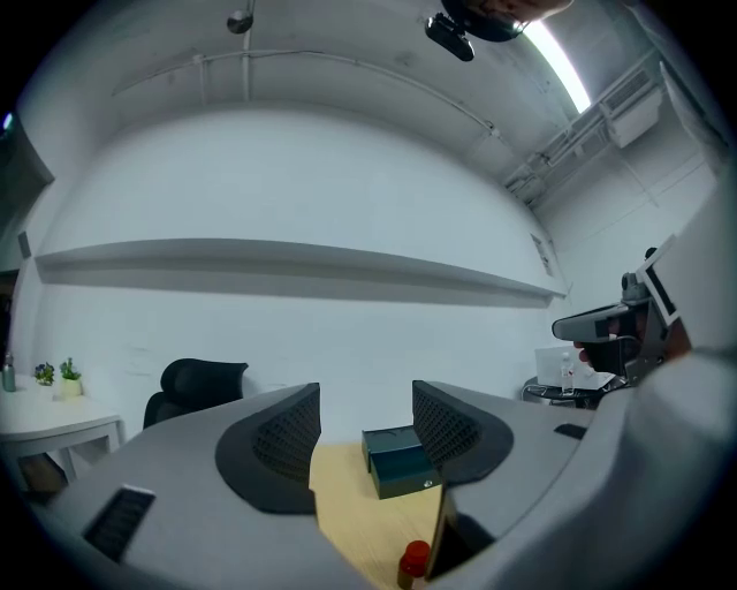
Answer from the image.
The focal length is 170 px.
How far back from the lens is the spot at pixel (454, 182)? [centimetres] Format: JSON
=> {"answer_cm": 122.8}
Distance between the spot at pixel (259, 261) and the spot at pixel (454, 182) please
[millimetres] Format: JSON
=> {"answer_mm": 1536}
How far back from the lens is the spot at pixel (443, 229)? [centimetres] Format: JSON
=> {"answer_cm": 90.8}
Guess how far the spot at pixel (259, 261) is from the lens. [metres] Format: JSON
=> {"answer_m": 0.674}
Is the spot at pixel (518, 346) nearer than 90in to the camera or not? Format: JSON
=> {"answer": true}
